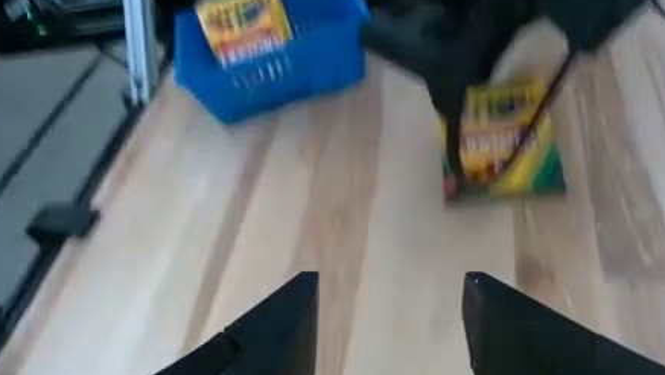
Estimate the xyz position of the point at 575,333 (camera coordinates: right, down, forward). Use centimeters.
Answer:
(3.7, 2.2, 7.3)

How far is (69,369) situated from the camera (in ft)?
0.983

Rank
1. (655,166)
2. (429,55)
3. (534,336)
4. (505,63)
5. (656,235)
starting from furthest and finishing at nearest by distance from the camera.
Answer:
1. (505,63)
2. (655,166)
3. (656,235)
4. (429,55)
5. (534,336)

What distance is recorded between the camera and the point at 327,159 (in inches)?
14.25

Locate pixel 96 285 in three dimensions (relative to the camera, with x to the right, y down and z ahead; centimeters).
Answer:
(-16.1, 6.7, 33.9)

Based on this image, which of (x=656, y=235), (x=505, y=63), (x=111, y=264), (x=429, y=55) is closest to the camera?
(x=429, y=55)

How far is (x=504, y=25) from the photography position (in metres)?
0.243

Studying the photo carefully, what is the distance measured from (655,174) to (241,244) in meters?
0.258

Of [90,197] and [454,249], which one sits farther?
[90,197]

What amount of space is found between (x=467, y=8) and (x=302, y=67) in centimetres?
16.0

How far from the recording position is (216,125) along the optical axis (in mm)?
422

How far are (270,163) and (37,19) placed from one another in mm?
419

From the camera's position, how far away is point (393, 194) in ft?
1.068

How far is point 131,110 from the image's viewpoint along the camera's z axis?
18.48 inches

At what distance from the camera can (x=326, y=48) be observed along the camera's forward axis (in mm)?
378

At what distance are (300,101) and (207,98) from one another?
75 mm

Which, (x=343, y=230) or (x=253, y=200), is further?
(x=253, y=200)

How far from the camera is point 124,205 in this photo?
15.24 inches

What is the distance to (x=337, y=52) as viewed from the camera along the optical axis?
383mm

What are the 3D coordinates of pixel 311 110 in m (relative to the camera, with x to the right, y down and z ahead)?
(-0.017, -0.062, 0.405)

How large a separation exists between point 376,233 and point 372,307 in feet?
0.164

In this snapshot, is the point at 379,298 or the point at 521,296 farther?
the point at 379,298

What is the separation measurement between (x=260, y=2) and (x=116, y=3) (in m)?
0.275
